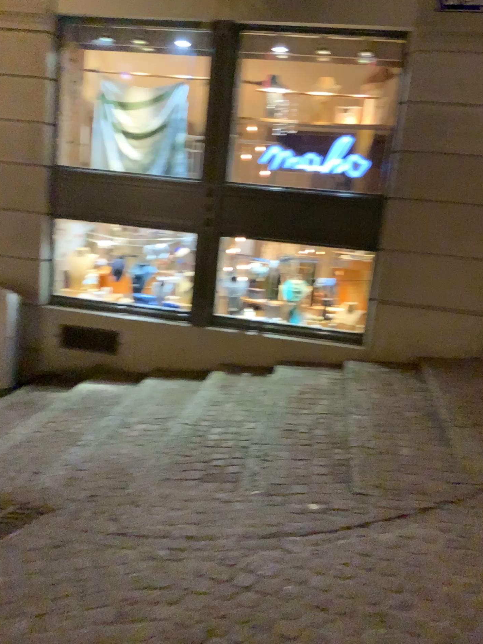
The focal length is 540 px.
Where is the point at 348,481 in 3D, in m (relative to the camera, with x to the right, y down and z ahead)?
(0.59, 0.89, 3.03)

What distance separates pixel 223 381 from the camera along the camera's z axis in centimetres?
497

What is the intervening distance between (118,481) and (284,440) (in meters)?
1.11

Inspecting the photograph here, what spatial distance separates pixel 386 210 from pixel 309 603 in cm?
374

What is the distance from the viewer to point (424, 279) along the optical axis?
16.2 feet

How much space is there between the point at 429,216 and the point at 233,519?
11.1ft

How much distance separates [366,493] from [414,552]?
0.54 m

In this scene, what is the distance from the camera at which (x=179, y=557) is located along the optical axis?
7.88 ft

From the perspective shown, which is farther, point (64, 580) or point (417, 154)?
point (417, 154)

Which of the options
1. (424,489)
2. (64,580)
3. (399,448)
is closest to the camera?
(64,580)

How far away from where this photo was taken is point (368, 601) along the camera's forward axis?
2.06 metres

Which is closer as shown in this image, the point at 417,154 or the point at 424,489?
the point at 424,489

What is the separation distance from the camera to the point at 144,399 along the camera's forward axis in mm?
4661

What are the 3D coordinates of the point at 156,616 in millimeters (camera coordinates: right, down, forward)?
(-311, 1081, 2003)

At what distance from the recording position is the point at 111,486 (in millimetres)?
3120

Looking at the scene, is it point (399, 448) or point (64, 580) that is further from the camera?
point (399, 448)

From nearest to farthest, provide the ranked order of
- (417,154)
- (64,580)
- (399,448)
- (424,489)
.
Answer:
(64,580), (424,489), (399,448), (417,154)

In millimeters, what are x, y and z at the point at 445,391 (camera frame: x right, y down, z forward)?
(1592, 548, 4257)

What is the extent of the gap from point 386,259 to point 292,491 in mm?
2738

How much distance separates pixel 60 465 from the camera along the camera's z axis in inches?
135

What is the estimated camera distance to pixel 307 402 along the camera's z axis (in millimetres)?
4306

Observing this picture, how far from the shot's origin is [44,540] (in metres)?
2.59

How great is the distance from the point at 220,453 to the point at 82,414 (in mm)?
1435
